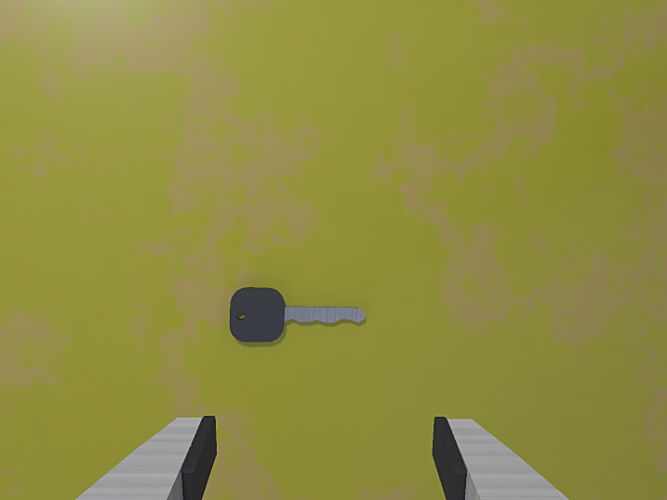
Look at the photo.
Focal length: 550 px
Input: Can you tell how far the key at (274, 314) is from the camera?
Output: 21.9 centimeters.
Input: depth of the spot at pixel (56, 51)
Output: 19.8 centimeters.
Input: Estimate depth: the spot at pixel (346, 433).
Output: 23.4 centimeters.
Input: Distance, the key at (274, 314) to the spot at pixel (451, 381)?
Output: 8.4 centimeters.
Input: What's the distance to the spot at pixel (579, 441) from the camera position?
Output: 25.7 centimeters.
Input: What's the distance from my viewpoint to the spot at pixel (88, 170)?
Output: 20.4 centimeters.
